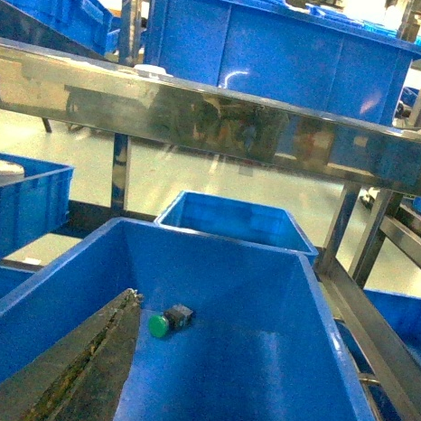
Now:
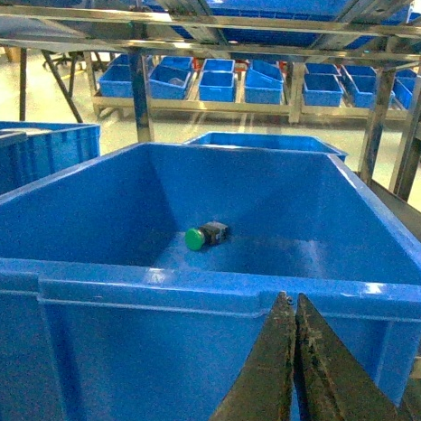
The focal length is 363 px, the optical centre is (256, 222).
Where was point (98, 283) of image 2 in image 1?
out of view
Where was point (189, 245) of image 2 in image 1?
[152, 331]
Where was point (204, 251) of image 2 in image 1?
[166, 339]
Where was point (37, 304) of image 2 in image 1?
out of view
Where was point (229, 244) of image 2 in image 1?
[192, 330]
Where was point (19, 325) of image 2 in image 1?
out of view
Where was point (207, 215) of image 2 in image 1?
[174, 296]
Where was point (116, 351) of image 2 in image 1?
out of view
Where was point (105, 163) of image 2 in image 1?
[79, 256]
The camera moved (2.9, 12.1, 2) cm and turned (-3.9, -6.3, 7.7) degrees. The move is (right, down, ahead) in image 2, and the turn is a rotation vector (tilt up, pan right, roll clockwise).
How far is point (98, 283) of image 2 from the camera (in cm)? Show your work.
In image 1: out of view, so can't triangulate
Depth by eye ≈ 19.4 cm
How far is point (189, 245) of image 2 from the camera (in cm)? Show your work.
In image 1: (152, 331)
Lens distortion: small
Corrected for the turn = (152, 331) rotated by (3.9, 6.3, -7.7) degrees = (209, 312)
Disparity in y = 312 − 245 = 67 px
Pixels from centre = 312 − 222 = 90 px
Depth = (focal length × move down − pixels from centre × move ahead) / disparity = (363 × 12.1 − 90 × 2) / 67 = (4392.3 − 180) / 67 = 4212.3 / 67 = 62.9 cm
